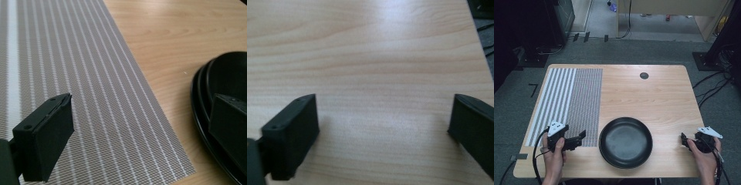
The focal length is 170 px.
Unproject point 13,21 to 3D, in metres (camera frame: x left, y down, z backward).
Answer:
(0.157, -0.101, -0.241)

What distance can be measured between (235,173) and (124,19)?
0.930 feet

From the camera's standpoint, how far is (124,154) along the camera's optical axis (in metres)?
0.164

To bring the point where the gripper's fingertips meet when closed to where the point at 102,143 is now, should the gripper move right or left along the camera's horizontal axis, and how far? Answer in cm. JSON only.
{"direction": "left", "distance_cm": 3.3}

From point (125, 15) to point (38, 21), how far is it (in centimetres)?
15.5

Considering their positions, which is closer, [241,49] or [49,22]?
[49,22]

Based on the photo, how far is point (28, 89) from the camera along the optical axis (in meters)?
0.183

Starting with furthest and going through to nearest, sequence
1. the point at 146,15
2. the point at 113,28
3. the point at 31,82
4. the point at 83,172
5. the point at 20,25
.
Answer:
the point at 146,15, the point at 113,28, the point at 20,25, the point at 31,82, the point at 83,172

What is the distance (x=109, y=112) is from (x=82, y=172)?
0.066 m

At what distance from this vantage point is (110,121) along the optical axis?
0.182 m

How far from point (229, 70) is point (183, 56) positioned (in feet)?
0.255

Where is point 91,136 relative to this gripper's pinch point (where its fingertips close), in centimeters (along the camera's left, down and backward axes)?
(4.4, 3.7, -5.4)

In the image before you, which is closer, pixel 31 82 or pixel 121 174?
pixel 121 174

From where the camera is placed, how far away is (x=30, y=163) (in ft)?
0.215

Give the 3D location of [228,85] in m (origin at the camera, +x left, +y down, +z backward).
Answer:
(-0.141, -0.010, -0.220)

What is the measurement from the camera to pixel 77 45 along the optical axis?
0.789ft

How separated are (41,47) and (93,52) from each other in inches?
2.67

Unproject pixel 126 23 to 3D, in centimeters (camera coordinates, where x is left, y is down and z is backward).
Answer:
(-0.5, -12.6, -30.6)

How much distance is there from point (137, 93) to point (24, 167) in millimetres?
161

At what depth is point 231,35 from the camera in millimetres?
372

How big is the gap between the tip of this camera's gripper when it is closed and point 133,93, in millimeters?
98

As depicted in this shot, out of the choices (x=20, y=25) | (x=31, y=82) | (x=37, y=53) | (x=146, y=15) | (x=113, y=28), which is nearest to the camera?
(x=31, y=82)

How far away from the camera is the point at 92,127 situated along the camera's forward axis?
173 millimetres

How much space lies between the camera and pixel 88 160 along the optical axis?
0.154 meters

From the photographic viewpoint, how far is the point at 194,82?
0.676ft

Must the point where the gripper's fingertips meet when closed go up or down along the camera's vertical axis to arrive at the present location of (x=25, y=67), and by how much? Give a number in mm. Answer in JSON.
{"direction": "up", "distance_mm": 37}
